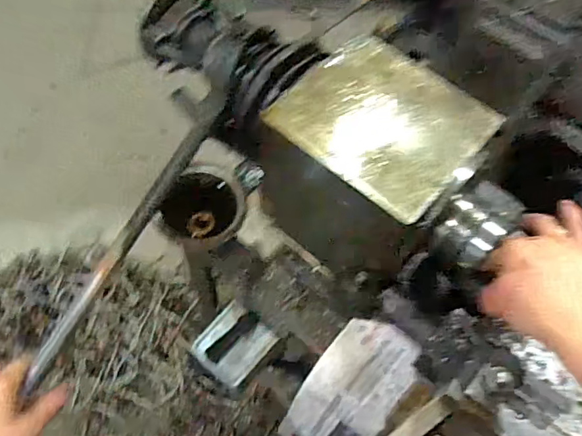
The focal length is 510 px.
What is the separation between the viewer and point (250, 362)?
71.2 cm

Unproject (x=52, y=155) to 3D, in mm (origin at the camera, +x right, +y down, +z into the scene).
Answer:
(-1020, -266, 2150)

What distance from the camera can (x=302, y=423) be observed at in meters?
0.793

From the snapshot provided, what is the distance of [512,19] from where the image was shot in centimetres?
63.2

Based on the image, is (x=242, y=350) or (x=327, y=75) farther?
(x=242, y=350)

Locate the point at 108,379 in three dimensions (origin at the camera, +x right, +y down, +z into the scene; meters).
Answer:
(-0.468, 0.415, 1.294)

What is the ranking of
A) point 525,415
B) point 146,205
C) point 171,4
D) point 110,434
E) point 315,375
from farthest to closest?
point 110,434, point 315,375, point 171,4, point 146,205, point 525,415

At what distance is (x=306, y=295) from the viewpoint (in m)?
0.709

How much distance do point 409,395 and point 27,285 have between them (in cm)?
108.4

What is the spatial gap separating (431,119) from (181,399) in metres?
1.071

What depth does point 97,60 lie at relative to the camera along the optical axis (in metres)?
2.235

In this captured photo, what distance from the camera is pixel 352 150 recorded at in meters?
0.467

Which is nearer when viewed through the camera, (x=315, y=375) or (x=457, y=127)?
(x=457, y=127)

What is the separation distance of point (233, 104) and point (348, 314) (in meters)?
0.314

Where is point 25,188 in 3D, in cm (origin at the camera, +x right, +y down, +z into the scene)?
(-107.0, -12.1, 202.9)

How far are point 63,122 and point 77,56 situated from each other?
0.297m

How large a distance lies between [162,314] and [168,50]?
87.8 centimetres

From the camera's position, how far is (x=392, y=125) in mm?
476

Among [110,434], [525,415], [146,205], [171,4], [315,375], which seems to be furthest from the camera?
[110,434]

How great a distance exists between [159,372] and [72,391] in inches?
8.72

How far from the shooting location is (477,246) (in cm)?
48.4

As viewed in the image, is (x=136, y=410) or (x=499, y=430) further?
(x=136, y=410)

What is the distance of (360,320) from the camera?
0.664 metres
